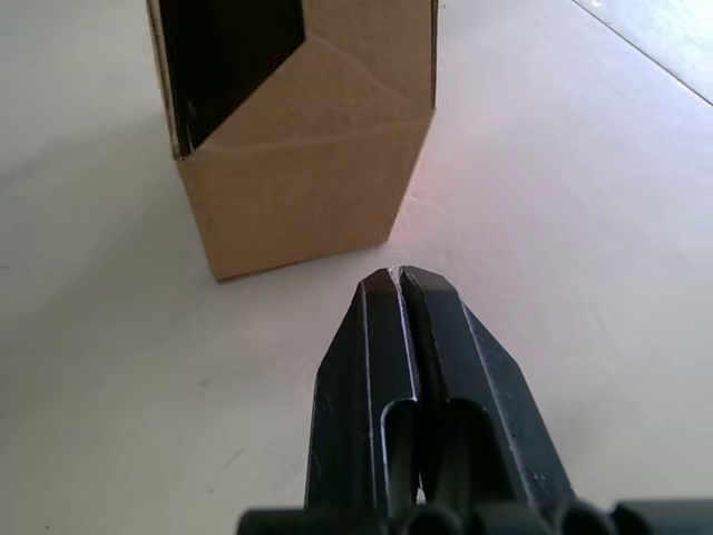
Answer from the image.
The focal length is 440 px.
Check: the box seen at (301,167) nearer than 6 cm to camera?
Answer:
No.
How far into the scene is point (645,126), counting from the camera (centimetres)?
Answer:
18.9 cm.
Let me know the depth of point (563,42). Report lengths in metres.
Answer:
0.219 m.
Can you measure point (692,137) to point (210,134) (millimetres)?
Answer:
200 mm.
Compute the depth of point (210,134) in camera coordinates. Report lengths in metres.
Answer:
0.099 m.
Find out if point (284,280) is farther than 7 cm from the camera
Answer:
Yes.
